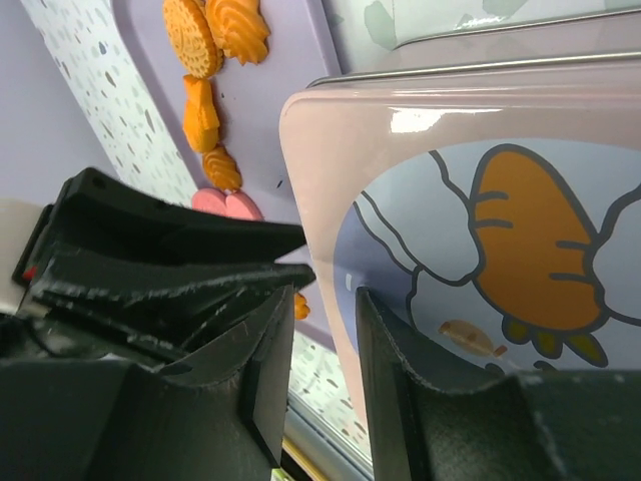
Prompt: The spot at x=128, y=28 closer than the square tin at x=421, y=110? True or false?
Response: false

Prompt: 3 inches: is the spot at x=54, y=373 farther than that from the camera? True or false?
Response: false

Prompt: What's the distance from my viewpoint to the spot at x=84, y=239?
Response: Maybe 7.2 inches.

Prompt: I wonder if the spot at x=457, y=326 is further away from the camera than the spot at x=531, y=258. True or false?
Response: true

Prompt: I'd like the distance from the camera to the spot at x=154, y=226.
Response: 7.7 inches.

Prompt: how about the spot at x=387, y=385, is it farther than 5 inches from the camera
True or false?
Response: false

